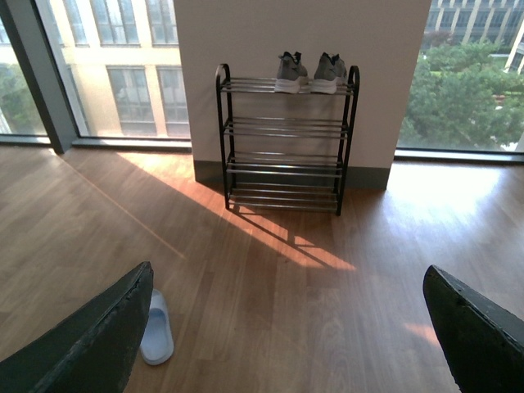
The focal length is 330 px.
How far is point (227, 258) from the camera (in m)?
1.121
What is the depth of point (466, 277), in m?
1.046
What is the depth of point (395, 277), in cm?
104.3
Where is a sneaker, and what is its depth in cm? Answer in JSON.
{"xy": [291, 77], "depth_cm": 115.6}
